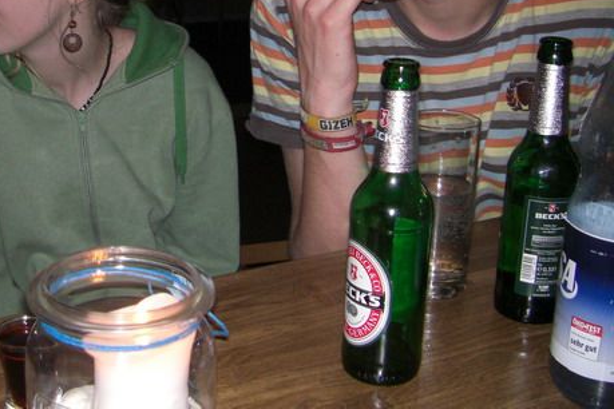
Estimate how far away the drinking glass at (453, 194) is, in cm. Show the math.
Edges: (449, 111), (449, 297)
Actual size ≈ 16.8 cm
Size in the image = 297 - 111 = 186 px
Focal length ≈ 940 px
Depth = focal length × actual size / size in the image = 940 × 16.8 / 186 = 84.9 cm
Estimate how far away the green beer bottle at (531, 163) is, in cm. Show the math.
Edges: (565, 37), (516, 320)
Actual size ≈ 24.3 cm
Size in the image = √((565 - 516)² + (320 - 37)²) = 287 px
Depth = focal length × actual size / size in the image = 940 × 24.3 / 287 = 79.6 cm
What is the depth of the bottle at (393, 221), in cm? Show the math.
Edges: (403, 58), (378, 385)
Actual size ≈ 24.2 cm
Size in the image = √((403 - 378)² + (385 - 58)²) = 328 px
Depth = focal length × actual size / size in the image = 940 × 24.2 / 328 = 69.4 cm
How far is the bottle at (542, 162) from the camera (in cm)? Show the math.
Edges: (565, 37), (515, 321)
Actual size ≈ 24.4 cm
Size in the image = √((565 - 515)² + (321 - 37)²) = 288 px
Depth = focal length × actual size / size in the image = 940 × 24.4 / 288 = 79.6 cm
